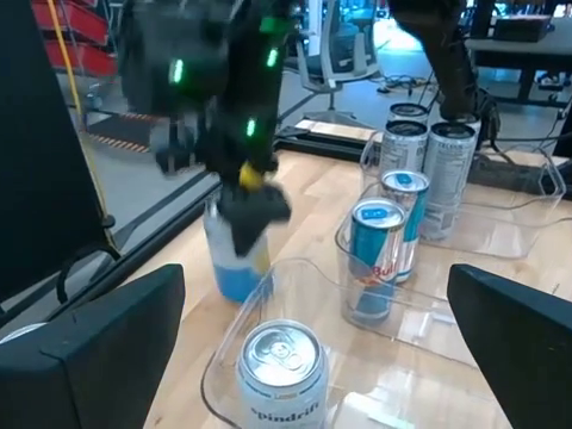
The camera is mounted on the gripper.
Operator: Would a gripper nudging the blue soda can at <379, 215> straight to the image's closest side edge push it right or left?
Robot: Right.
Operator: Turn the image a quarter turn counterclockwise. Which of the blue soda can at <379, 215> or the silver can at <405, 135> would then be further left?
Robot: The silver can.
